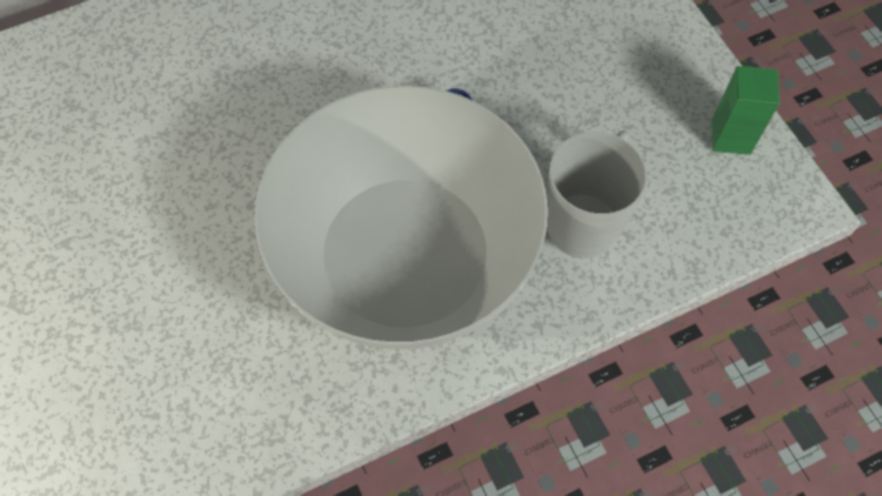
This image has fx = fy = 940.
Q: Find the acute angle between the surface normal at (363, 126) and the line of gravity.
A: 65 degrees
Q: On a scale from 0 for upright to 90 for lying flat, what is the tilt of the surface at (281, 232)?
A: 28 degrees
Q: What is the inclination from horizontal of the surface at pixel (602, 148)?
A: 88 degrees
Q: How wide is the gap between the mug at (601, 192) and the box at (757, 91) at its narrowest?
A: 10.2 cm
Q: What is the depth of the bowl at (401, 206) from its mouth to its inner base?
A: 9.0 cm
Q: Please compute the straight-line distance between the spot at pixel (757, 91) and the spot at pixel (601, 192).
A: 17.0 cm
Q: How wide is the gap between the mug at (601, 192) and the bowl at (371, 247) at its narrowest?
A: 0.6 cm
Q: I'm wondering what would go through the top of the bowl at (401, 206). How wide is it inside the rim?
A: 24.9 cm
